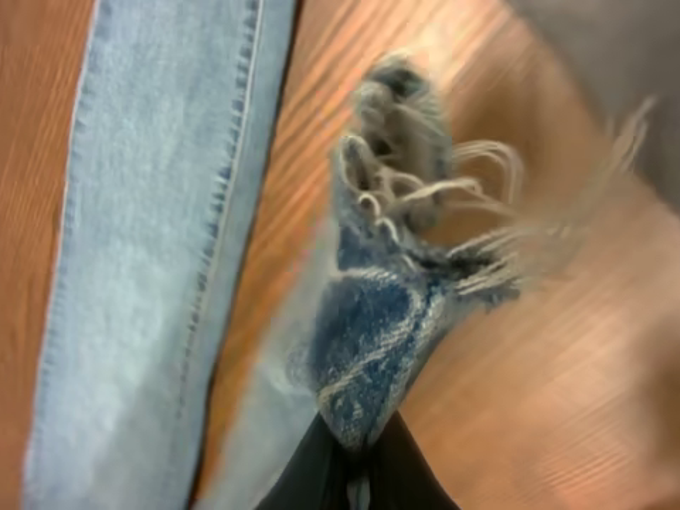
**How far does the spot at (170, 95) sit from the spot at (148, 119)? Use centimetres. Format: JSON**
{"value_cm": 2.8}

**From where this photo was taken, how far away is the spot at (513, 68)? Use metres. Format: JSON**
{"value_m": 0.227}

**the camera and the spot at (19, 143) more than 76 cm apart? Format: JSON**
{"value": false}

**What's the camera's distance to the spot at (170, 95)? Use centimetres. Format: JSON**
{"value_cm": 30.9}

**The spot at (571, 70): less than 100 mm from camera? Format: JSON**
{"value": false}

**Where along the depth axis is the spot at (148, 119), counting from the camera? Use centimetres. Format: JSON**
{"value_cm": 32.4}

